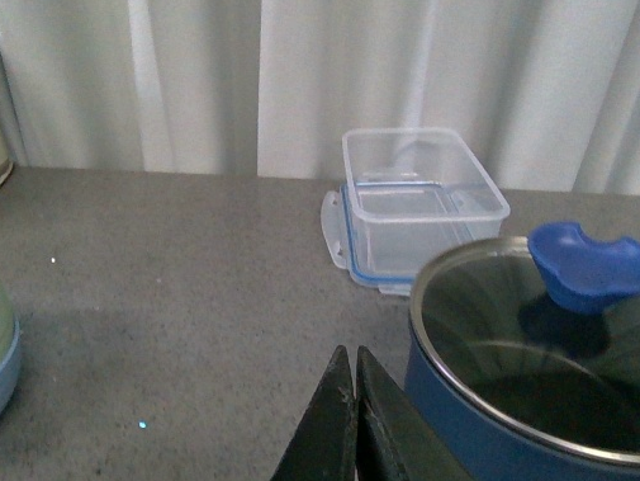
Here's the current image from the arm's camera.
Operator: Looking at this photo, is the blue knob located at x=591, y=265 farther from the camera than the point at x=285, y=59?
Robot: No.
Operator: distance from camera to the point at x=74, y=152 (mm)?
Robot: 643 mm.
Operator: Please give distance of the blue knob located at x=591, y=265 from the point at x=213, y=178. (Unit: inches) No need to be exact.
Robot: 19 in.
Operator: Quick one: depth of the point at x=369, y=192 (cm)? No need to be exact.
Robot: 60 cm.
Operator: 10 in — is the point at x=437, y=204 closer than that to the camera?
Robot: No.
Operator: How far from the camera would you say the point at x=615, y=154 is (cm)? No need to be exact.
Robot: 63 cm.
